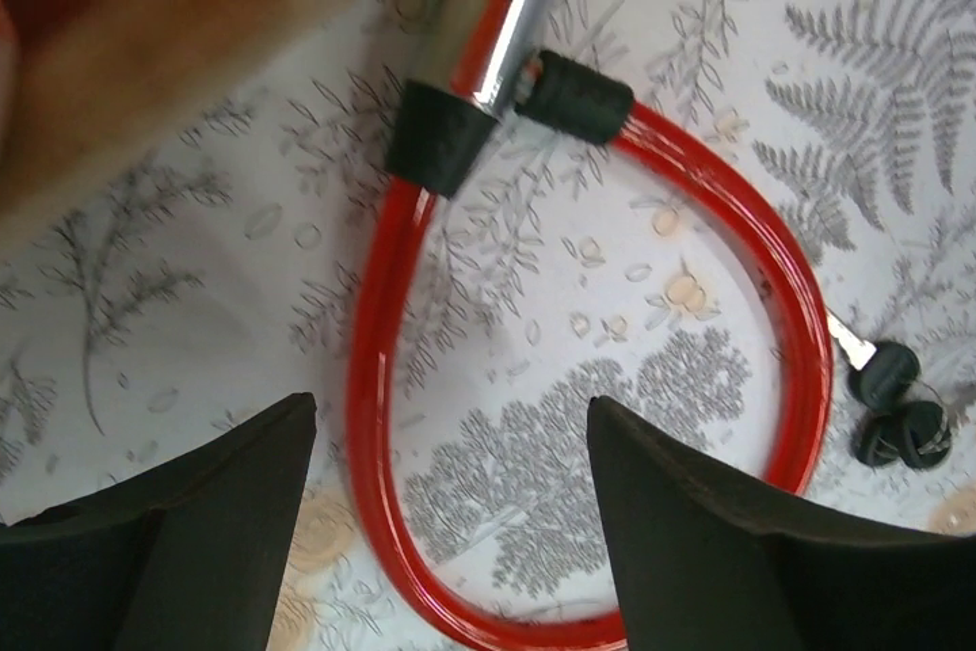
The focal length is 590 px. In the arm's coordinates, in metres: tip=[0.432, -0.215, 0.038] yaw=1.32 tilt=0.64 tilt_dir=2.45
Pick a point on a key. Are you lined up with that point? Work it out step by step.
Key: at (885, 362)
Where the gripper would land if it went straight down: (425, 369)
Gap right in the image ≈ 0.182 m
Gap up in the image ≈ -0.015 m
Image right, in the arm's axes = (cos(yaw), sin(yaw)) = (cos(1.32), sin(1.32)) = (0.248, 0.969)
Image up, in the arm's axes = (-sin(yaw), cos(yaw)) = (-0.969, 0.248)
Move = gap right * image right + gap up * image up = 0.182 * (0.248, 0.969) + (-0.015) * (-0.969, 0.248) = (0.060, 0.173) m
Target = tip + move = (0.432, -0.215) + (0.060, 0.173) = (0.492, -0.042) m
Distance to move = sqrt(0.060^2 + 0.173^2) = 0.183 m
Lined up (within 0.02 m)? 0.183 >= 0.02, so no
